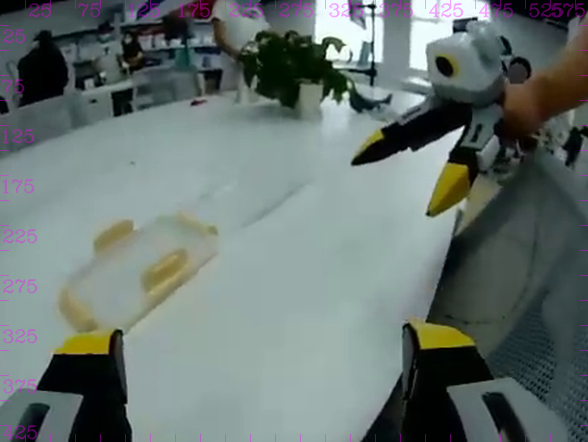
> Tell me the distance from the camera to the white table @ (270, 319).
24.6 cm
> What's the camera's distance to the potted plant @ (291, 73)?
77.8 cm
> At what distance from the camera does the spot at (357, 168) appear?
54.0 cm
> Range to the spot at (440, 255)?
32.6 cm
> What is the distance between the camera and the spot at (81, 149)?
61.5 cm
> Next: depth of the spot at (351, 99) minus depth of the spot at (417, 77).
-366.4 cm
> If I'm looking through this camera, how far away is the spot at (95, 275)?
25.9 cm
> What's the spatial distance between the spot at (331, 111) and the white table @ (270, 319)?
90.7 cm
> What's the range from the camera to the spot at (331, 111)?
99.4 cm
